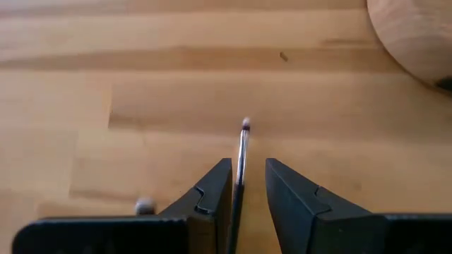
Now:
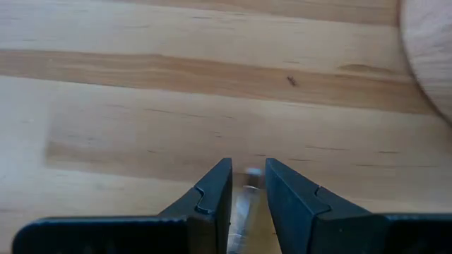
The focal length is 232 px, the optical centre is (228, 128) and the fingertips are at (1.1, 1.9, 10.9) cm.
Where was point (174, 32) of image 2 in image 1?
[193, 29]
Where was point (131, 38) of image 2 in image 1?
[163, 36]
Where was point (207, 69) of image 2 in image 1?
[219, 53]
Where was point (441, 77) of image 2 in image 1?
[396, 39]
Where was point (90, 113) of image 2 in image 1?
[137, 91]
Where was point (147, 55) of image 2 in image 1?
[175, 47]
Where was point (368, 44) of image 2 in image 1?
[341, 24]
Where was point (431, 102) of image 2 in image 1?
[397, 62]
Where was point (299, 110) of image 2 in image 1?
[291, 78]
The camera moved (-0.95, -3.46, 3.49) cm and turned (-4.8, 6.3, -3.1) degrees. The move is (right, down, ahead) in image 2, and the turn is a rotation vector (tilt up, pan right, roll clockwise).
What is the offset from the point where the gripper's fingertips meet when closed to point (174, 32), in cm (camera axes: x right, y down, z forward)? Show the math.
Match in image 1: (193, 29)
Lens distortion: small
With the camera's turn undone = (193, 29) rotated by (4.8, -6.3, 3.1) degrees = (171, 0)
Parallax in y = 0 − 32 = -32 px
Pixels from centre = 0 − 128 = -128 px
Depth = (focal length × move down − pixels from centre × move ahead) ÷ parallax = (232 × (-3.46) − (-128) × 3.49) ÷ (-32) = (-802.72 − (-446.72)) ÷ (-32) = -356 ÷ (-32) = 11.1 cm
Right of the camera = (x − centre x) × depth ÷ focal length = (174 − 228) × 11.1 ÷ 232 = -2.6 cm
Down from the camera = (y − centre y) × depth ÷ focal length = (32 − 128) × 11.1 ÷ 232 = -4.6 cm
Offset = (right, down, depth) − fingertips = (-2.6, -4.6, 11.1) − (1.1, 1.9, 10.9) = (-3.7, -6.5, 0.2) cm
Between the fingers? no
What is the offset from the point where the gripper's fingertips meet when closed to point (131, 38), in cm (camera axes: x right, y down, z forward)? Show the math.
Match in image 1: (163, 36)
Lens distortion: small
With the camera's turn undone = (163, 36) rotated by (4.8, -6.3, 3.1) degrees = (137, 4)
Parallax in y = 4 − 38 = -34 px
Pixels from centre = 4 − 128 = -124 px
Depth = (focal length × move down − pixels from centre × move ahead) ÷ parallax = (232 × (-3.46) − (-124) × 3.49) ÷ (-34) = (-802.72 − (-432.76)) ÷ (-34) = -369.96 ÷ (-34) = 10.9 cm
Right of the camera = (x − centre x) × depth ÷ focal length = (131 − 228) × 10.9 ÷ 232 = -4.6 cm
Down from the camera = (y − centre y) × depth ÷ focal length = (38 − 128) × 10.9 ÷ 232 = -4.2 cm
Offset = (right, down, depth) − fingertips = (-4.6, -4.2, 10.9) − (1.1, 1.9, 10.9) = (-5.7, -6.1, 0.0) cm
Between the fingers? no
